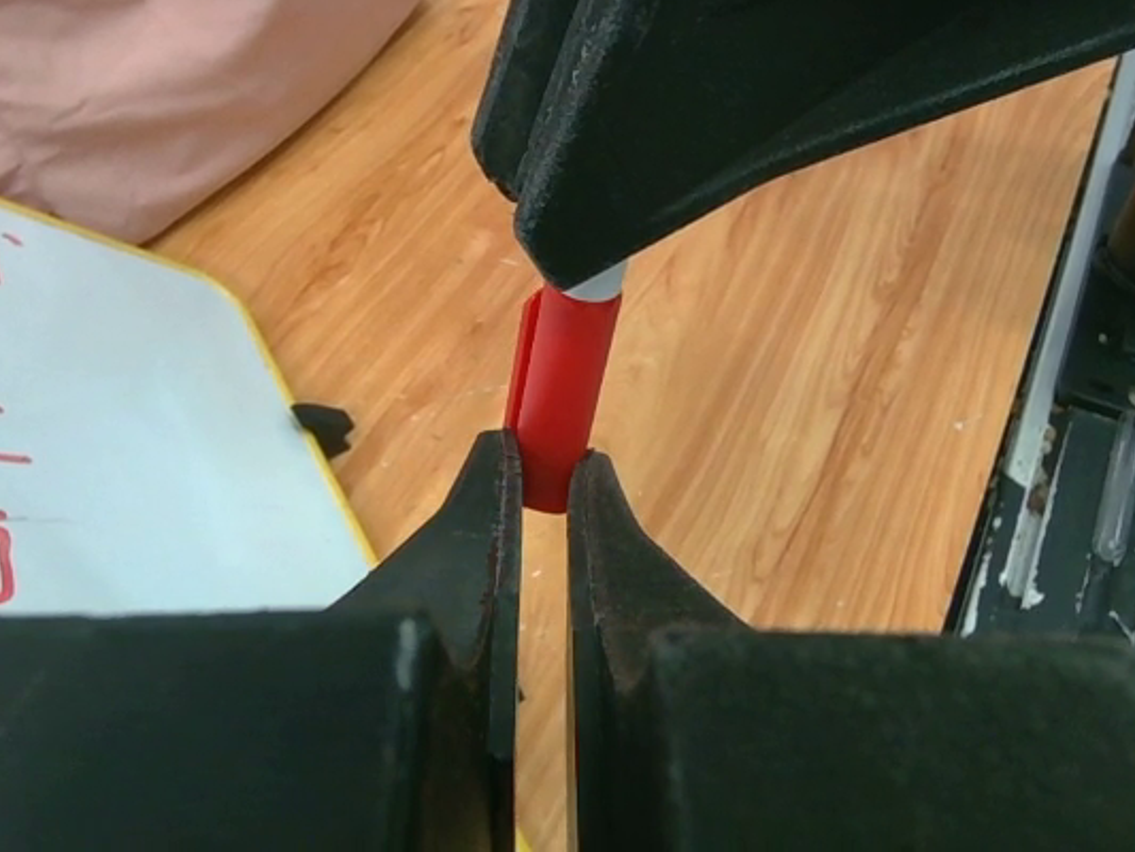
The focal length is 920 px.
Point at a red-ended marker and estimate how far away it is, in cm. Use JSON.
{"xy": [571, 318], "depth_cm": 12.4}
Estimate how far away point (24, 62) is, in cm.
45.7
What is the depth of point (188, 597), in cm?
29.3
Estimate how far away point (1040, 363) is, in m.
0.452
